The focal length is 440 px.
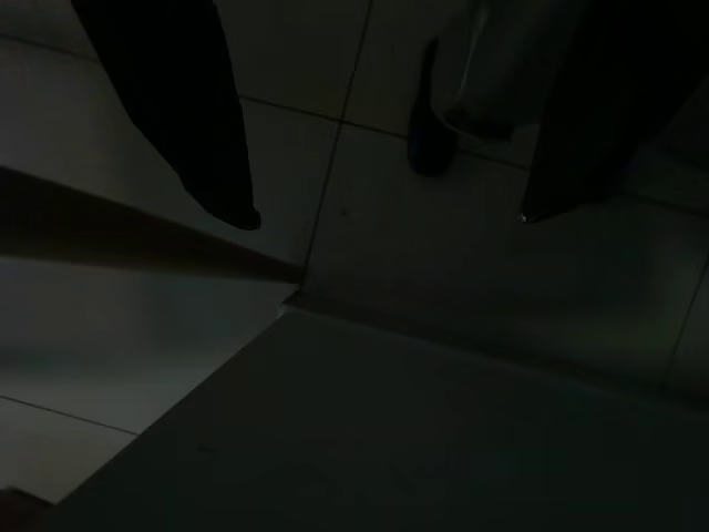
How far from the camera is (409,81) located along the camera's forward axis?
1.969 ft

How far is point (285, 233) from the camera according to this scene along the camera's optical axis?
2.115 ft

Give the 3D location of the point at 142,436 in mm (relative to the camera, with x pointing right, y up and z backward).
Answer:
(-126, -97, -258)

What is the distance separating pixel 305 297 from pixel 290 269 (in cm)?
5.2

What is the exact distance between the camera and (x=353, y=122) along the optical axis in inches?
24.23

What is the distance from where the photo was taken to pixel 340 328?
541 millimetres

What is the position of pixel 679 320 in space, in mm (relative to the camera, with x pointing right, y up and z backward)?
(469, -69, -627)

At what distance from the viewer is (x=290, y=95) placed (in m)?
0.61

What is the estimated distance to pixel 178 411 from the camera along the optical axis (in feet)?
0.95

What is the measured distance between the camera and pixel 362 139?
2.025ft

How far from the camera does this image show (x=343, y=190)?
63.0 cm

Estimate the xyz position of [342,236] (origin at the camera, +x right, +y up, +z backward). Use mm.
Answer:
(-17, 53, -638)

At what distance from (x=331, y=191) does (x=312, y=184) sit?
0.03 metres

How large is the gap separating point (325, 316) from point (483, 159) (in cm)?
30.9

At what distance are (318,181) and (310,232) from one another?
7.4cm

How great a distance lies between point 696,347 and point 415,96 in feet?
1.78

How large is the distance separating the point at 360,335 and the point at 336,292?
4.96 inches

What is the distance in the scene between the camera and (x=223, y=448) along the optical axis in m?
0.26
